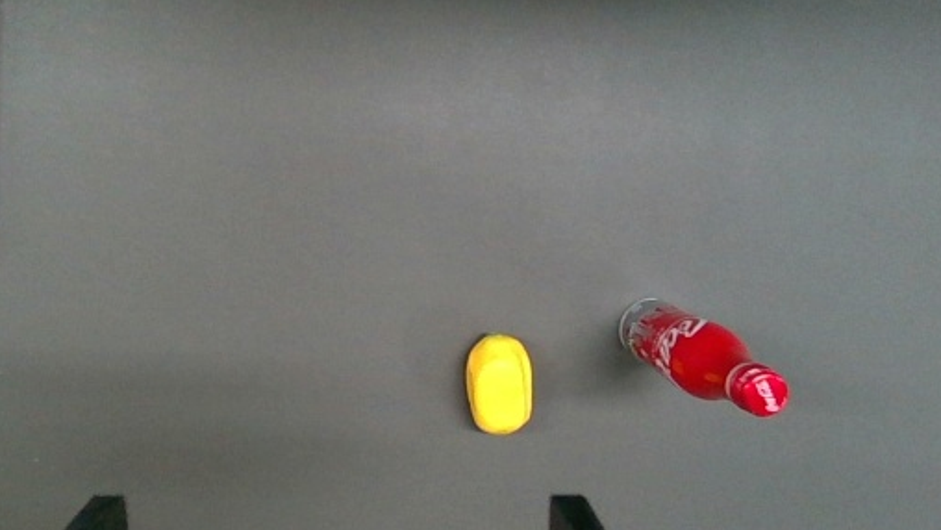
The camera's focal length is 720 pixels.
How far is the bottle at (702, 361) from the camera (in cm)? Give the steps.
Actual span ≈ 4.9 cm
Edges: (685, 390), (723, 327)
Apparent span = √((723 - 685)² + (390 - 327)²) = 74 px
Depth = focal length × actual span / apparent span = 720 × 4.9 / 74 = 47.7 cm
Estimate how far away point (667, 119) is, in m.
0.562
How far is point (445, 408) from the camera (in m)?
0.589
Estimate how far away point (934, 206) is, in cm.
56.9
